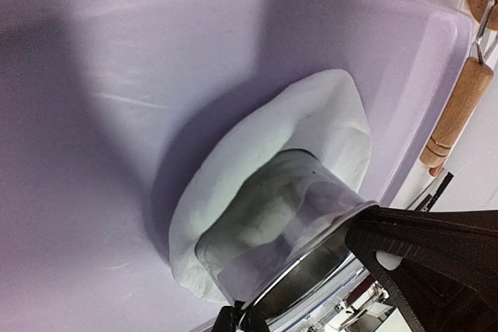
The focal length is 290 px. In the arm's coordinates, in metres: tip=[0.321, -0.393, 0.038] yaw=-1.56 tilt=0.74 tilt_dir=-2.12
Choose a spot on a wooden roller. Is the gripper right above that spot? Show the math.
Wooden roller: pixel (475, 74)
Where the gripper would land: (205, 265)
Gap right in the image ≈ 0.240 m
Gap up in the image ≈ 0.030 m
Image right, in the arm's axes = (cos(yaw), sin(yaw)) = (cos(-1.56), sin(-1.56)) = (0.011, -1.000)
Image up, in the arm's axes = (-sin(yaw), cos(yaw)) = (1.000, 0.011)
Move = gap right · image right + gap up · image up = 0.240 · (0.011, -1.000) + 0.030 · (1.000, 0.011) = (0.033, -0.240) m
New position = tip + move = (0.321, -0.393) + (0.033, -0.240) = (0.354, -0.633) m
Distance to move = √(0.033² + (-0.240)²) = 0.242 m
Lined up (within 0.02 m)? 0.242 ≥ 0.02, so no
